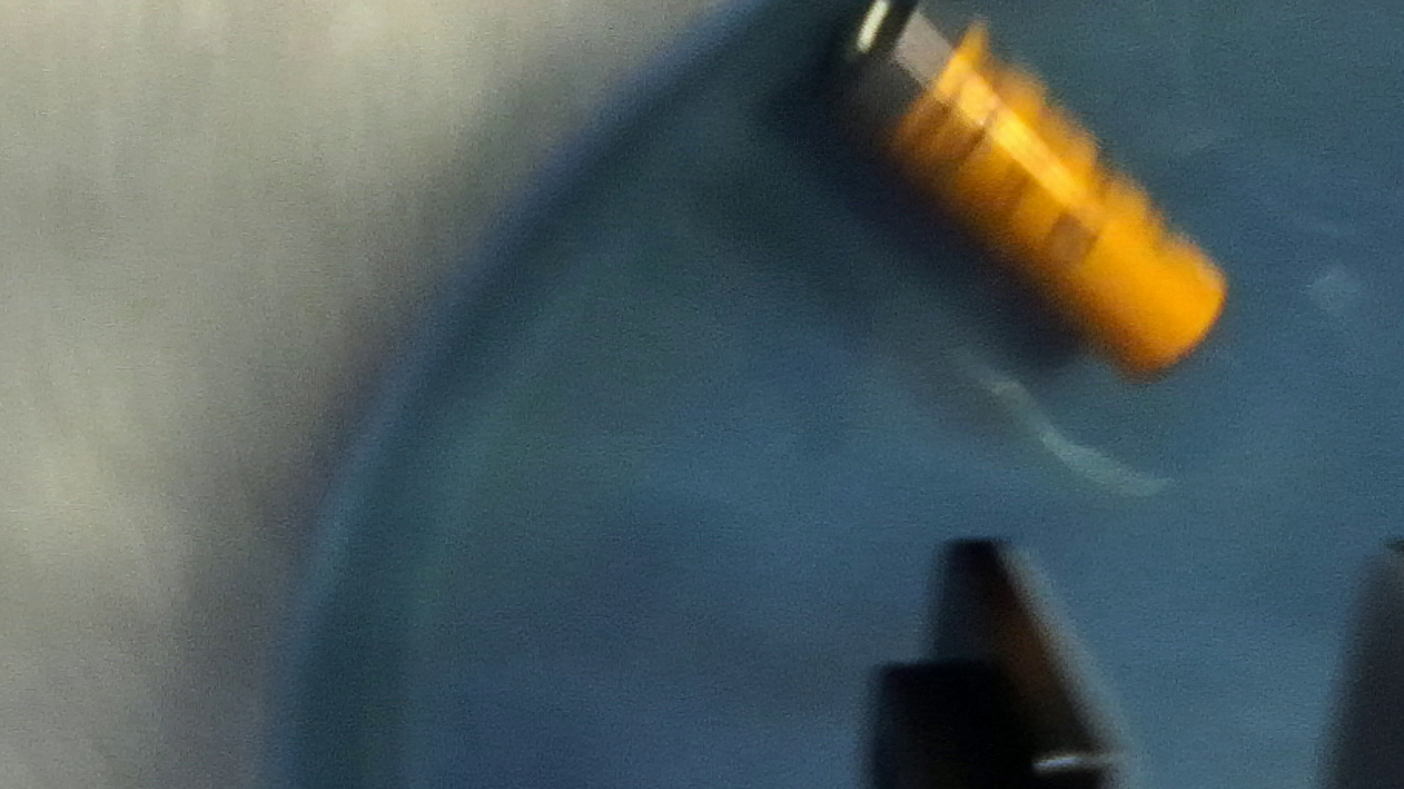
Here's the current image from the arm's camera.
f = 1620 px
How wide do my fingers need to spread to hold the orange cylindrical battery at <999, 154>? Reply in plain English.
Best guess: 14 mm.

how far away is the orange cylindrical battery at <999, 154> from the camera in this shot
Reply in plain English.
About 156 mm.

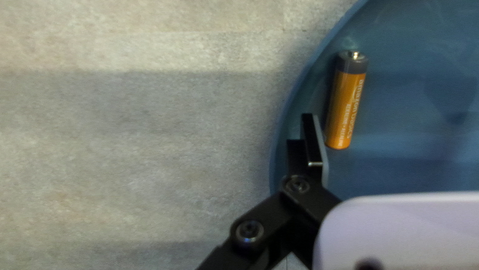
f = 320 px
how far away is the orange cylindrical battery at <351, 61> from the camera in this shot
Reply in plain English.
About 140 mm.

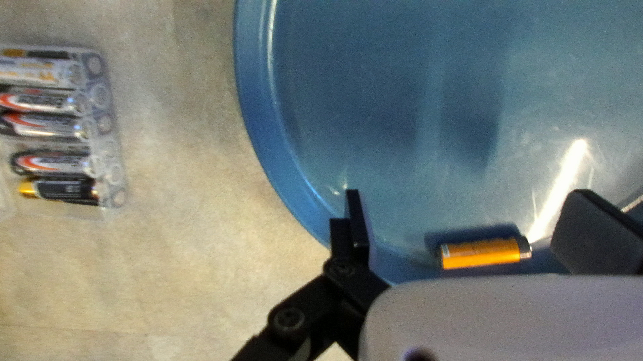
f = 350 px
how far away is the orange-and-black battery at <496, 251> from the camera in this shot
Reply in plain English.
About 199 mm.

